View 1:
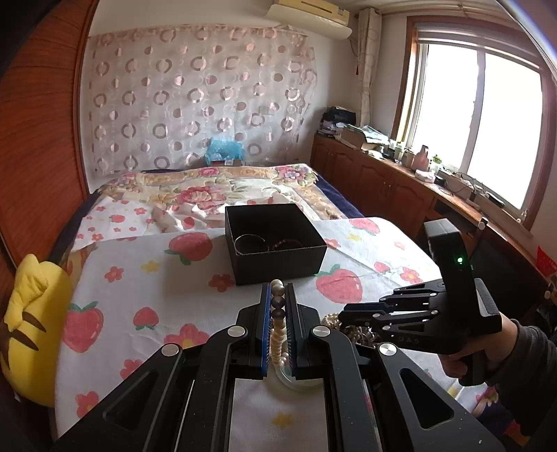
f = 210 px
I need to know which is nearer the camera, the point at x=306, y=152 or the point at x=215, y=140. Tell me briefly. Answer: The point at x=215, y=140 is closer.
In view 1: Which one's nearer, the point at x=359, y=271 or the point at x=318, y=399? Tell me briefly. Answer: The point at x=318, y=399, it seems.
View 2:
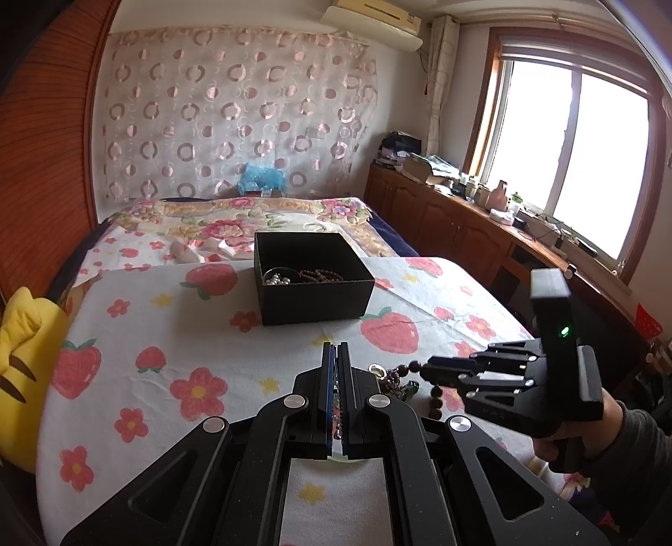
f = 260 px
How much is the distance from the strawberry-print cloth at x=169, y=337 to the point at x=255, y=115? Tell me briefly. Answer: Around 1.99 m.
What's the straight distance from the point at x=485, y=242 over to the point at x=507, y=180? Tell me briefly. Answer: Straight line: 0.81 m.
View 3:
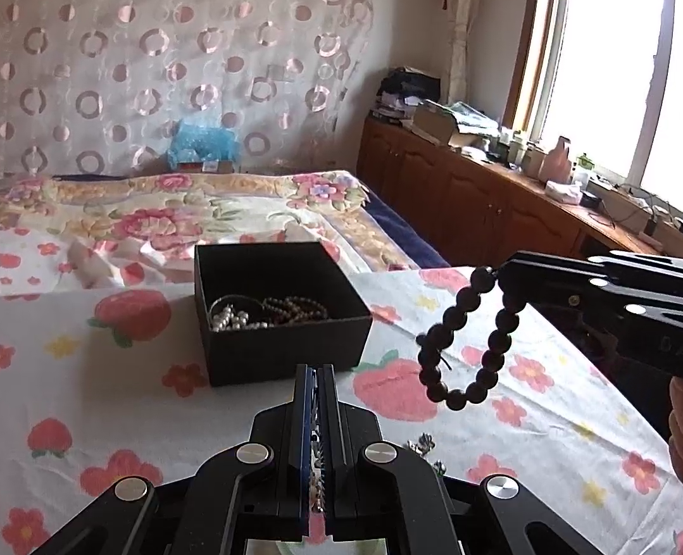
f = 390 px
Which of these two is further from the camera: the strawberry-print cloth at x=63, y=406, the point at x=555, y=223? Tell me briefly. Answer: I think the point at x=555, y=223.
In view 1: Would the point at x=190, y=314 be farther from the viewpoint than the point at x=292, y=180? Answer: No.
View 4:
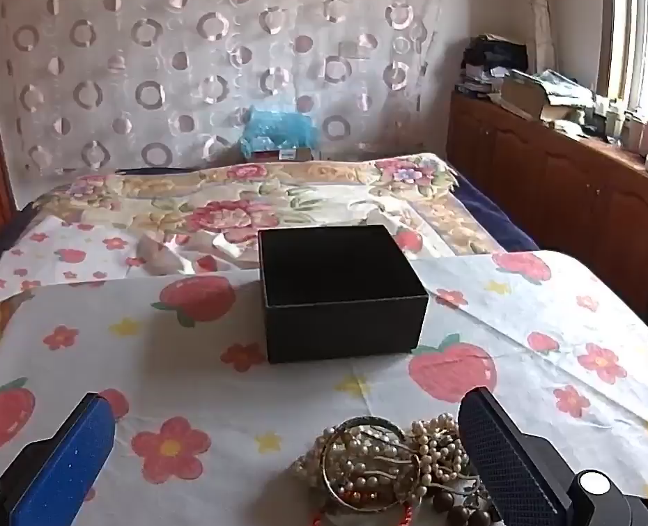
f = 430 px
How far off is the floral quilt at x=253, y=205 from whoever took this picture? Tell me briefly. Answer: The camera is 1.29 m from the floral quilt at x=253, y=205.
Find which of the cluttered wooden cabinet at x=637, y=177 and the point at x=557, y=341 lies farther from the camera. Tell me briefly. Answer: That would be the cluttered wooden cabinet at x=637, y=177.
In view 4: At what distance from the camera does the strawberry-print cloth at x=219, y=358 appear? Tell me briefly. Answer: Maybe 0.34 m.
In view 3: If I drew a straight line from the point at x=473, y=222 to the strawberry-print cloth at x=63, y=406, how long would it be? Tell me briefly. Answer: Approximately 1.69 m.
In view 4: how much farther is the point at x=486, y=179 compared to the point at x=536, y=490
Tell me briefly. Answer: 2.00 m.
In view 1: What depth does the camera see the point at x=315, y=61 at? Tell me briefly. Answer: I'd say 1.67 m.
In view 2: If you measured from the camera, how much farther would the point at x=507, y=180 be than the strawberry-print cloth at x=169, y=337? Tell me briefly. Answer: The point at x=507, y=180 sits 1.34 m further back.
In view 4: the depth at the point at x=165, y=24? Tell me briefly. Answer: Its depth is about 1.73 m.
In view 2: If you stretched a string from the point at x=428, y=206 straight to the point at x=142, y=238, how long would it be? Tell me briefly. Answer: About 1.72 m.
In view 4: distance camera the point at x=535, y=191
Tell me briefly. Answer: 1.72 m from the camera.
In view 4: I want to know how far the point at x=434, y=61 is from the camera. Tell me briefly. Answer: Looks like 2.13 m.
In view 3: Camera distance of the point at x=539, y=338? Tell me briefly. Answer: Approximately 0.43 m.
